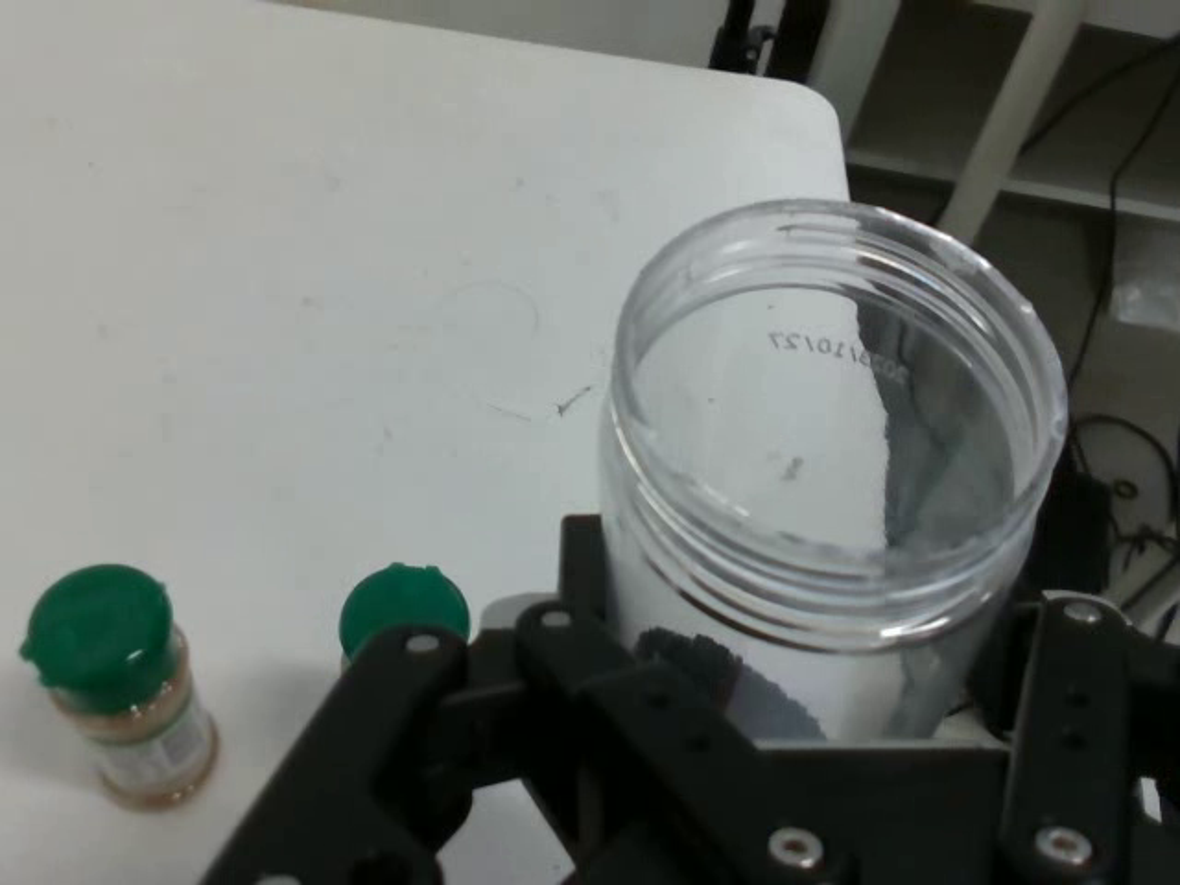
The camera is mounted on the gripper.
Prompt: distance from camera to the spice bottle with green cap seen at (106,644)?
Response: around 29.5 cm

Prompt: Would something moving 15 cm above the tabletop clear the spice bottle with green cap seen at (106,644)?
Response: yes

